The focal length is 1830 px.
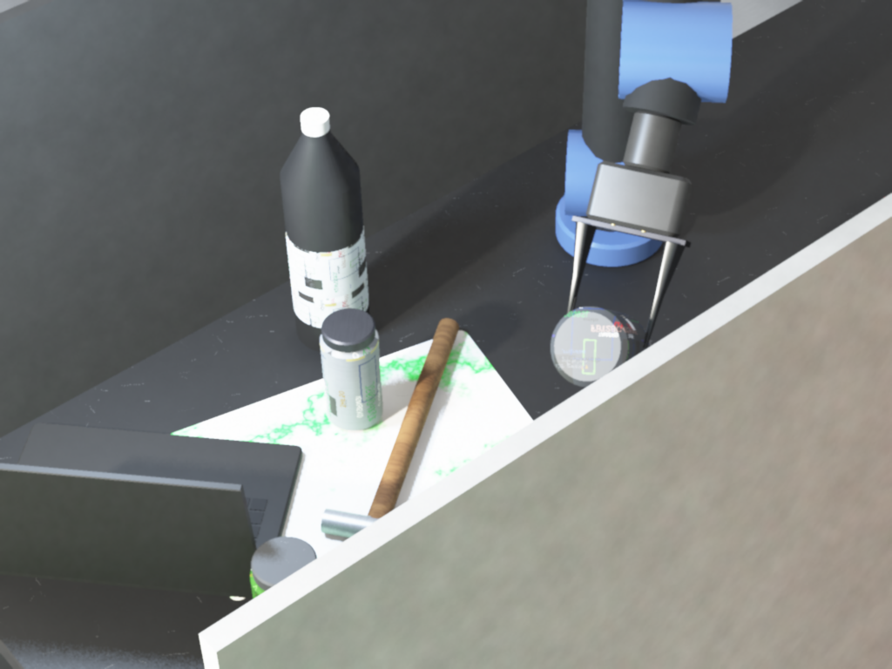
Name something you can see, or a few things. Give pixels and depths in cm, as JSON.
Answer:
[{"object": "jar", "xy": [594, 343], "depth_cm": 188.2}]

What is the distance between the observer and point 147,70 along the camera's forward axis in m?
2.32

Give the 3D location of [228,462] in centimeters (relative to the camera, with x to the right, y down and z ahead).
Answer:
(-23.8, 14.0, 200.9)

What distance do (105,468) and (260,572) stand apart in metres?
0.34

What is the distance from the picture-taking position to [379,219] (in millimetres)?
2775

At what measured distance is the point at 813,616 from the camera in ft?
6.28

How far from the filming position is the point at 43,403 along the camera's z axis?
8.241 ft

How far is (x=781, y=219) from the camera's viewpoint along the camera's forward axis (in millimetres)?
2305

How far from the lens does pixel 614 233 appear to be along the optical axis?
2240mm

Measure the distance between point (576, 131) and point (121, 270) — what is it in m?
0.67

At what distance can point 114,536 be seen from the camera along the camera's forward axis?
1.82 metres

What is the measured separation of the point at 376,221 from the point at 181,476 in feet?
2.83

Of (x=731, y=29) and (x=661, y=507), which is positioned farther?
(x=731, y=29)

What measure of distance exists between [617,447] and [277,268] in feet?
4.28

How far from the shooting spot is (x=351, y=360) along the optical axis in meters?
1.97

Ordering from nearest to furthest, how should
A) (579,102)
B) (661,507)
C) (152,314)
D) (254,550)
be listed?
(661,507) < (254,550) < (152,314) < (579,102)

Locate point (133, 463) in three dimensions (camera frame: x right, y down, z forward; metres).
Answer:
(-0.342, 0.142, 2.010)

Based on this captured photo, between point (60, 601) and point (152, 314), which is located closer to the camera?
point (60, 601)
